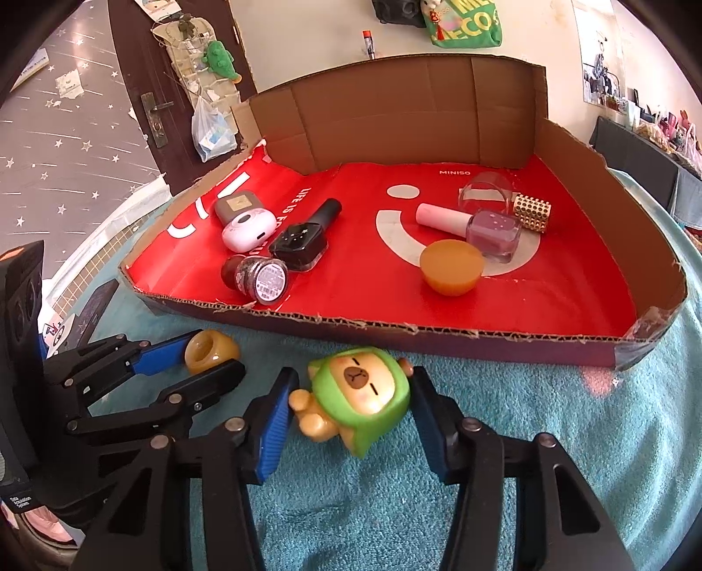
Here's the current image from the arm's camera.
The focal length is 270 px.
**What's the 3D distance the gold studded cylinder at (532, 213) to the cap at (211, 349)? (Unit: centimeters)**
Roughly 23.8 centimeters in a straight line.

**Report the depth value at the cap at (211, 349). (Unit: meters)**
0.142 meters, roughly.

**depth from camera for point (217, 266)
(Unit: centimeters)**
About 22.4 centimeters from the camera.

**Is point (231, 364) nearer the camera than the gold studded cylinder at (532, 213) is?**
Yep

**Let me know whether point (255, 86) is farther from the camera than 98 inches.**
Nope

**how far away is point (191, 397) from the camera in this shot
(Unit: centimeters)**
Point (191, 397) sits about 11.3 centimeters away.

